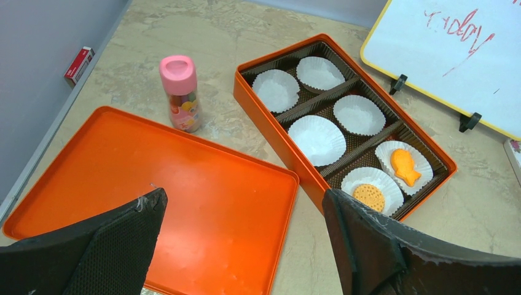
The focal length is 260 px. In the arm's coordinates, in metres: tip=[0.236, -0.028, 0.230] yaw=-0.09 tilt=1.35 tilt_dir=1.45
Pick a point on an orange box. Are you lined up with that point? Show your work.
Orange box: at (321, 178)
Spot straight below the gripper: (234, 252)
Offset right in the picture: about 0.104 m
Offset up in the picture: about 0.085 m
Picture right, in the arm's axes = (cos(yaw), sin(yaw)) = (cos(-0.09), sin(-0.09)) = (0.996, -0.090)
Picture up, in the arm's axes = (-sin(yaw), cos(yaw)) = (0.090, 0.996)
Move = offset right * picture right + offset up * picture up = 0.104 * (0.996, -0.090) + 0.085 * (0.090, 0.996) = (0.111, 0.075) m
Goal = tip + move = (0.236, -0.028) + (0.111, 0.075) = (0.347, 0.047) m
Length of the move = sqrt(0.111^2 + 0.075^2) = 0.134 m
Lined up (within 0.02 m)? 0.134 >= 0.02, so no
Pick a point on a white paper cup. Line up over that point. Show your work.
White paper cup: at (317, 136)
Spot straight below the gripper: (234, 252)
Offset right in the picture: about 0.123 m
Offset up in the picture: about 0.178 m
Picture right, in the arm's axes = (cos(yaw), sin(yaw)) = (cos(-0.09), sin(-0.09)) = (0.996, -0.090)
Picture up, in the arm's axes = (-sin(yaw), cos(yaw)) = (0.090, 0.996)
Move = offset right * picture right + offset up * picture up = 0.123 * (0.996, -0.090) + 0.178 * (0.090, 0.996) = (0.139, 0.166) m
Goal = tip + move = (0.236, -0.028) + (0.139, 0.166) = (0.375, 0.138) m
Length of the move = sqrt(0.139^2 + 0.166^2) = 0.217 m
Already lined up (within 0.02 m)? 0.217 >= 0.02, so no
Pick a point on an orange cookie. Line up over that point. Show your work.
Orange cookie: at (368, 193)
Spot straight below the gripper: (234, 252)
Offset right in the picture: about 0.192 m
Offset up in the picture: about 0.085 m
Picture right, in the arm's axes = (cos(yaw), sin(yaw)) = (cos(-0.09), sin(-0.09)) = (0.996, -0.090)
Picture up, in the arm's axes = (-sin(yaw), cos(yaw)) = (0.090, 0.996)
Move = offset right * picture right + offset up * picture up = 0.192 * (0.996, -0.090) + 0.085 * (0.090, 0.996) = (0.199, 0.067) m
Goal = tip + move = (0.236, -0.028) + (0.199, 0.067) = (0.435, 0.039) m
Length of the move = sqrt(0.199^2 + 0.067^2) = 0.210 m
Already lined up (within 0.02 m)? 0.210 >= 0.02, so no
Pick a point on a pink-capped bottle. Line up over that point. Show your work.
Pink-capped bottle: at (178, 74)
Spot straight below the gripper: (234, 252)
Offset right in the picture: about -0.082 m
Offset up in the picture: about 0.180 m
Picture right, in the arm's axes = (cos(yaw), sin(yaw)) = (cos(-0.09), sin(-0.09)) = (0.996, -0.090)
Picture up, in the arm's axes = (-sin(yaw), cos(yaw)) = (0.090, 0.996)
Move = offset right * picture right + offset up * picture up = -0.082 * (0.996, -0.090) + 0.180 * (0.090, 0.996) = (-0.065, 0.187) m
Goal = tip + move = (0.236, -0.028) + (-0.065, 0.187) = (0.171, 0.159) m
Length of the move = sqrt((-0.065)^2 + 0.187^2) = 0.198 m
Already lined up (within 0.02 m)? 0.198 >= 0.02, so no
